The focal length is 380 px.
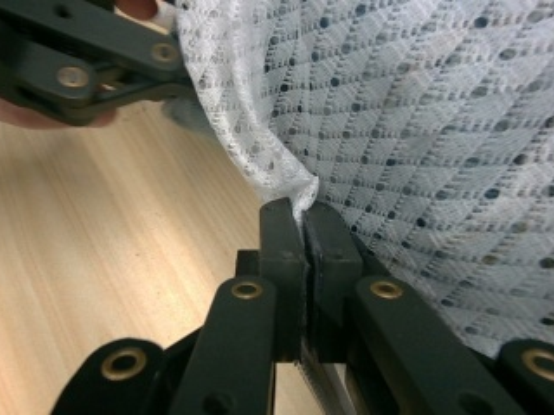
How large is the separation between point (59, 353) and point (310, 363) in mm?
139

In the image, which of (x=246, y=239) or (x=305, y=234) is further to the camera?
(x=246, y=239)

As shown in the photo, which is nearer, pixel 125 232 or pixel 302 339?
pixel 302 339

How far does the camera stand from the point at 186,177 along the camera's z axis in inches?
7.24

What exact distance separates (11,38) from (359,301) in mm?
92

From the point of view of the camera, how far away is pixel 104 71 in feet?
0.300

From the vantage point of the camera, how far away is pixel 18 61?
0.266 feet

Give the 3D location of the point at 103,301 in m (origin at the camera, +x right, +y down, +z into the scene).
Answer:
(-0.081, 0.044, 0.172)

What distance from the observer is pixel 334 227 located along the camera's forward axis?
0.090 m

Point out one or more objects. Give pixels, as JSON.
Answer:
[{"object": "mesh hem", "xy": [291, 182]}]

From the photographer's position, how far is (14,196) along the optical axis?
0.644 ft

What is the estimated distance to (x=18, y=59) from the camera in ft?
0.266

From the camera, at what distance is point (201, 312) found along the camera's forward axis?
0.537ft

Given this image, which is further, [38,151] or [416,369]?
[38,151]

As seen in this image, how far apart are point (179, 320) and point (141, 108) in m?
0.114

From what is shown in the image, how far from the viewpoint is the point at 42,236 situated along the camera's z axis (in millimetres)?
187

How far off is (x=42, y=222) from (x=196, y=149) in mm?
89

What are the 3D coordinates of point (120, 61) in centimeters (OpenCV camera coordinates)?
(-3.9, -3.6, 9.0)
